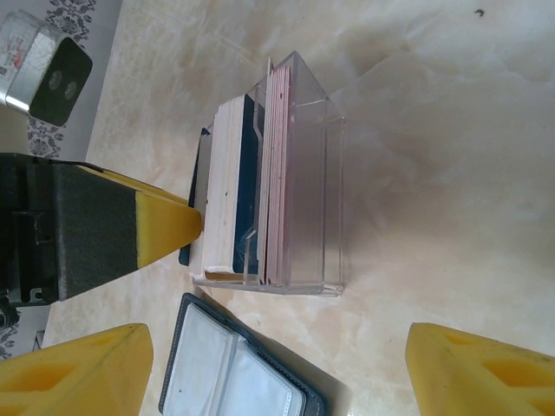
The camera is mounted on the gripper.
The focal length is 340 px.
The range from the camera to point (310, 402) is 17.2 centimetres.
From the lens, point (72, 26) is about 64.9 centimetres away.
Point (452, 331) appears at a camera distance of 8.4 centimetres.
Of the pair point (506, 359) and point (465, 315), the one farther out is point (465, 315).
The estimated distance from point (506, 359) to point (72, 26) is 82.6 centimetres.
